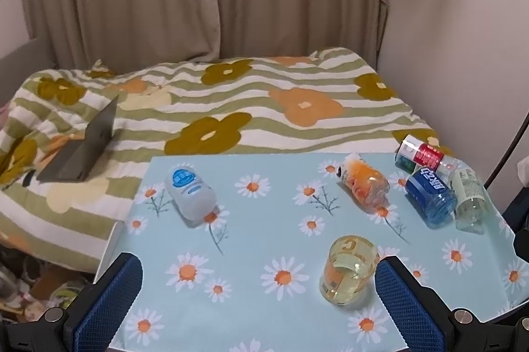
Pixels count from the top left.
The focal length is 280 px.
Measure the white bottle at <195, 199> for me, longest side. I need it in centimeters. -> 9.0 centimeters
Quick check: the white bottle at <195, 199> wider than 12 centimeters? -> no
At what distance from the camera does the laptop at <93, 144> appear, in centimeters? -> 79.2 centimeters
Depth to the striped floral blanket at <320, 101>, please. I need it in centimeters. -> 108.8 centimeters
